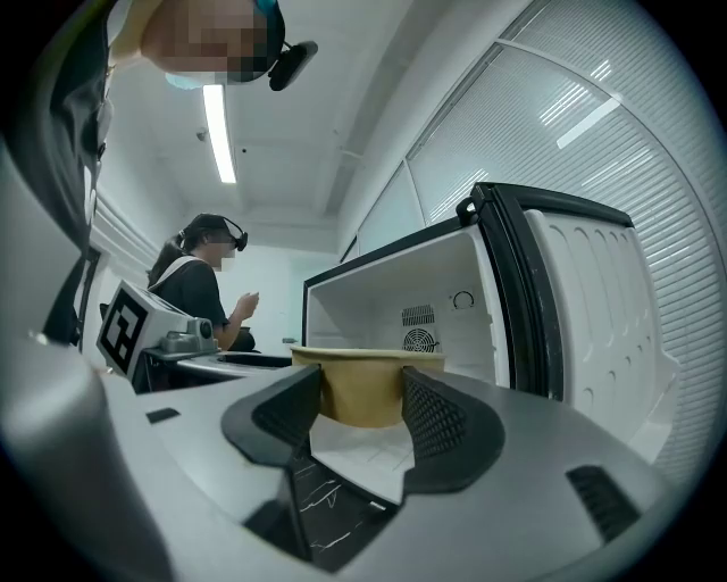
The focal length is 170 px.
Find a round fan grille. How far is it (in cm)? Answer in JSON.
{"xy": [417, 340], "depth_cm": 40.6}
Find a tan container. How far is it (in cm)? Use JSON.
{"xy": [361, 389], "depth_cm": 9.3}
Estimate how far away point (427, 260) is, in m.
0.272
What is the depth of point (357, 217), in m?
2.129
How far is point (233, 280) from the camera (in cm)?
228.0
